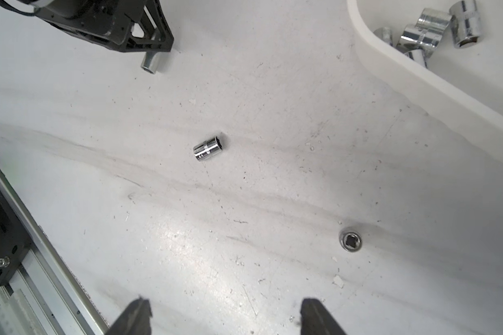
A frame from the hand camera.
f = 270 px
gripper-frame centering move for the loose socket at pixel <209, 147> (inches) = 0.7 left / 1.0 down
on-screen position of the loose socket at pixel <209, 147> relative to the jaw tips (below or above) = above
